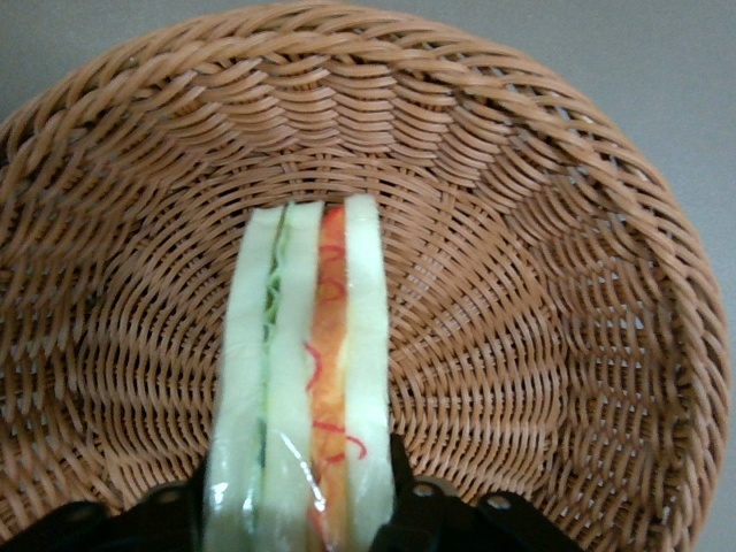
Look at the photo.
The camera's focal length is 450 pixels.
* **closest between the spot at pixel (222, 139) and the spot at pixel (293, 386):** The spot at pixel (293, 386).
